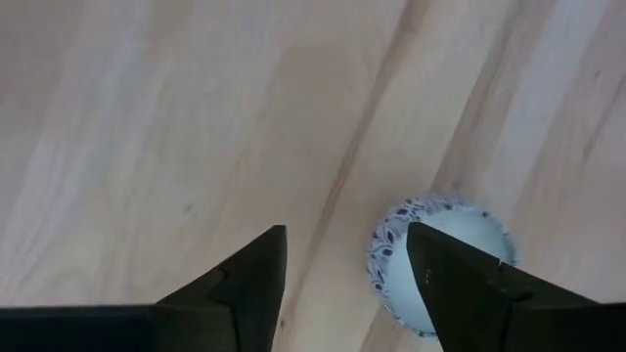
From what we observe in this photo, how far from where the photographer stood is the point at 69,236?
15.9 centimetres

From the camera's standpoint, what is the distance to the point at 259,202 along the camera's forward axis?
0.529 ft

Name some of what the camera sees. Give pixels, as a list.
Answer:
- small patterned candle bowl [407, 283]

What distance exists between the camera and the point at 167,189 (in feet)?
0.520

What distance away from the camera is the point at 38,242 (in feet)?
0.520

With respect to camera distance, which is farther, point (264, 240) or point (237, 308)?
point (264, 240)

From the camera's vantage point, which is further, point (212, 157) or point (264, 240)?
point (212, 157)

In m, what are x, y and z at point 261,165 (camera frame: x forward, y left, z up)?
(0.159, 0.027, 0.007)

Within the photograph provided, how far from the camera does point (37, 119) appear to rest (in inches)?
5.99

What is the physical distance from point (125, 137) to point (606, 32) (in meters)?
0.247

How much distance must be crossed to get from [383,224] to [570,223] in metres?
0.110

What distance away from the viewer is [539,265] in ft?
0.561

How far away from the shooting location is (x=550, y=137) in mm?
164

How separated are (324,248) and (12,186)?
0.519 feet

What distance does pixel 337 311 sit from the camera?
16.9cm

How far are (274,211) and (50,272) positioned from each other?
119 mm

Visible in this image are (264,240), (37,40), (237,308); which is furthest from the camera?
(37,40)

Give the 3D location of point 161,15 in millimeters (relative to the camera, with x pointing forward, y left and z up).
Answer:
(149, 73, 78)
